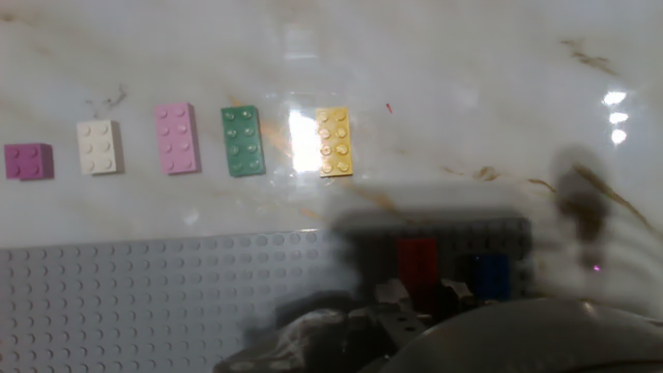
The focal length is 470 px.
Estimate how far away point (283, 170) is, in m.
0.23
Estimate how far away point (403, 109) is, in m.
0.23
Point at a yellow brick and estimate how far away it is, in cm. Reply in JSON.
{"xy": [333, 118], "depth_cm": 22.2}
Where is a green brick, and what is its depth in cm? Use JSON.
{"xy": [244, 155], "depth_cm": 22.1}
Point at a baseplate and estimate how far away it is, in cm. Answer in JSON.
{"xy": [146, 306], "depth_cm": 22.5}
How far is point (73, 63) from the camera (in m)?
0.23
